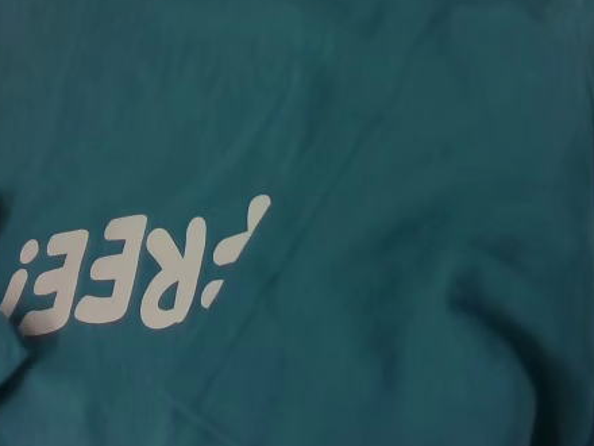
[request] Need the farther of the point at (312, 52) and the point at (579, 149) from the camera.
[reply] the point at (312, 52)
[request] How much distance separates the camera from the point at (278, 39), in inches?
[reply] 15.5 inches
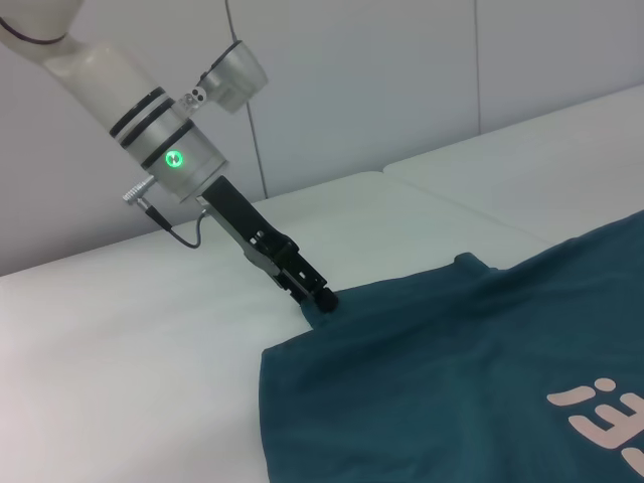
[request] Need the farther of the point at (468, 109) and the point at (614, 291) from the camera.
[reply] the point at (468, 109)
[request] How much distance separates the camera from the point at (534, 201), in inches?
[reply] 29.4 inches
